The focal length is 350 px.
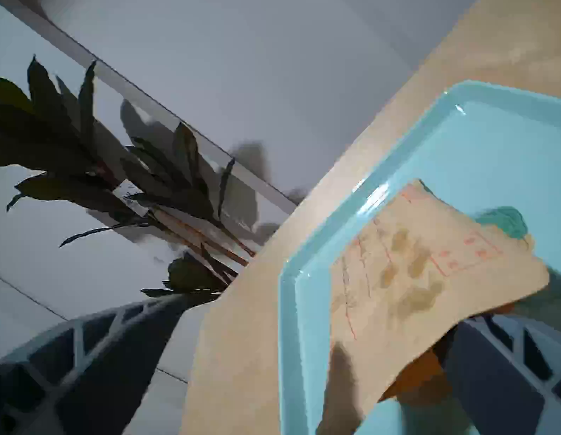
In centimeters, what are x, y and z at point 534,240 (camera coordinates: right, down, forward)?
(11.5, 1.1, 14.1)

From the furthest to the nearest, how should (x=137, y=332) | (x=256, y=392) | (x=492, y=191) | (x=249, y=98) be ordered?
(x=249, y=98) → (x=256, y=392) → (x=492, y=191) → (x=137, y=332)

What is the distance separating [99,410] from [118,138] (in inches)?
53.23

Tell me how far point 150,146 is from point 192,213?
0.278 metres

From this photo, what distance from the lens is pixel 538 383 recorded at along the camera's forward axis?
0.057 metres

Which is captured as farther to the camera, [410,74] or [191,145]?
[410,74]

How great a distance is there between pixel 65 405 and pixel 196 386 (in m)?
0.362

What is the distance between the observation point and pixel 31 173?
1.453 m

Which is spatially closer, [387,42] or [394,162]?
[394,162]

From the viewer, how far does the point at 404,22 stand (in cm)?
115.4

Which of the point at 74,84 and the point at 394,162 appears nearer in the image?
the point at 394,162

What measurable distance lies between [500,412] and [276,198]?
1409 mm

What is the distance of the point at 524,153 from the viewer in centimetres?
17.3

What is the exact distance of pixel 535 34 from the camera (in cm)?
22.2

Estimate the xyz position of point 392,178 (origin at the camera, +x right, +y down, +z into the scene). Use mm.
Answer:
(94, -32, 280)

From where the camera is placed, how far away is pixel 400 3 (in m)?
1.125

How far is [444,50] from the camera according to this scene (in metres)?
0.340

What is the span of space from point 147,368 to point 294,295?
22.3 cm

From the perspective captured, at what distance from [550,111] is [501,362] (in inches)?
6.42

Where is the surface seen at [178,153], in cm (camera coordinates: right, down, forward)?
(-36.2, -22.2, 120.1)

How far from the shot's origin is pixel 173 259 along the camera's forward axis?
149.5 cm

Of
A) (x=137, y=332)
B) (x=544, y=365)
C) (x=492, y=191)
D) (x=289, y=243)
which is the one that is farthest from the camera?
(x=289, y=243)

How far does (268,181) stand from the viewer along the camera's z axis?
1.552 meters
